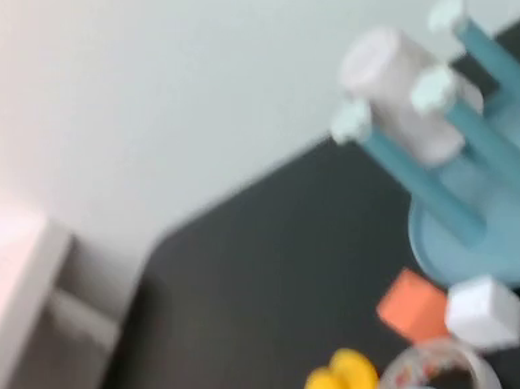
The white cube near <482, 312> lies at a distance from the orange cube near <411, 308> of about 5 cm.
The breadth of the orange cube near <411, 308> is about 4 cm.
